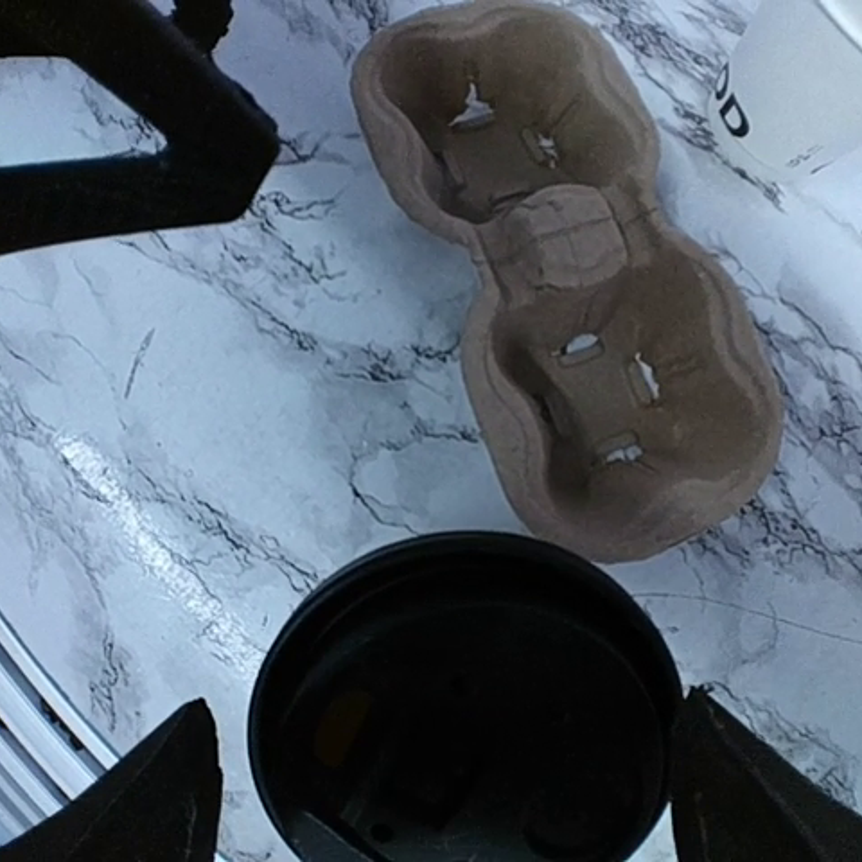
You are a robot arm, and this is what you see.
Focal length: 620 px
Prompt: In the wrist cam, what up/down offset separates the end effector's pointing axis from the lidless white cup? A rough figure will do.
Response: 13 cm up

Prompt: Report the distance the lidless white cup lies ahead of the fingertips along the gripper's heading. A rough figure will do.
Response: 15 cm

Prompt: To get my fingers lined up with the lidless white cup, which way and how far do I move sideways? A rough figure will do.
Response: 14 cm to the right

